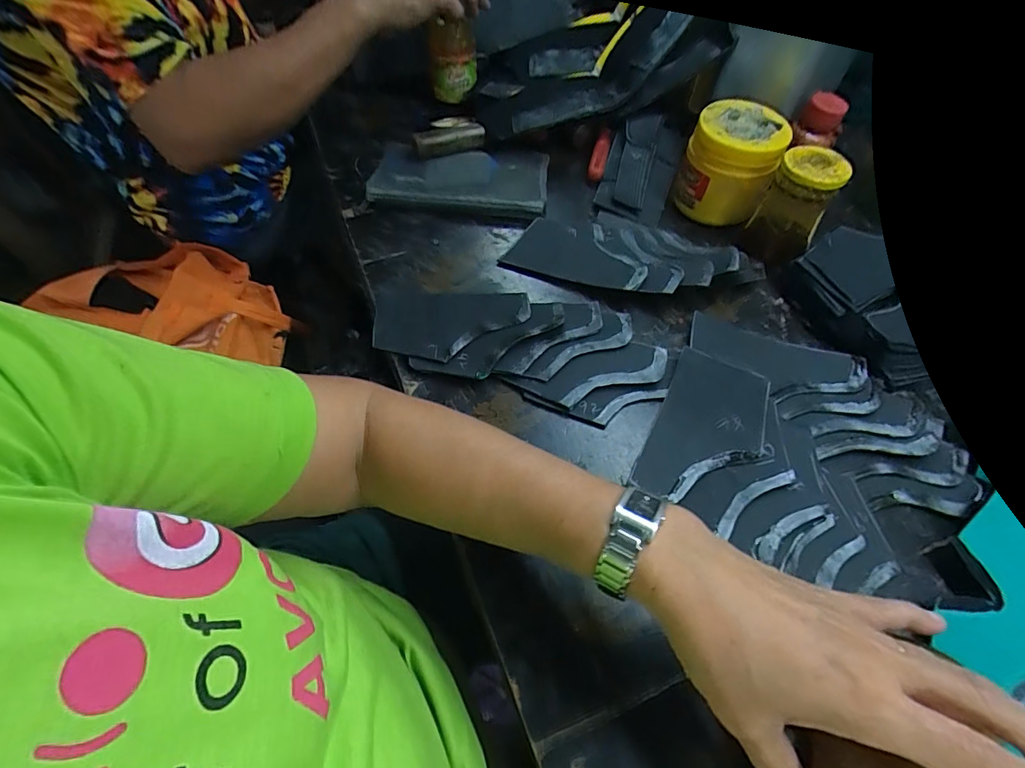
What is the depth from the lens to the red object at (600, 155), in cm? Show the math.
Edges: (606, 128), (591, 182)
Physical size across the view ≈ 7.0 cm
Size in the image = √((606 − 591)² + (182 − 128)²) = 56 px
Focal length ≈ 470 px
Depth = focal length × physical size ÷ size in the image = 470 × 7.0 ÷ 56 = 58.8 cm
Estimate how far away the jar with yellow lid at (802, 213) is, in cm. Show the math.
Edges: (832, 149), (760, 260)
Physical size across the view ≈ 13.2 cm
Size in the image = √((832 − 760)² + (260 − 149)²) = 132 px
Depth = focal length × physical size ÷ size in the image = 470 × 13.2 ÷ 132 = 47.0 cm
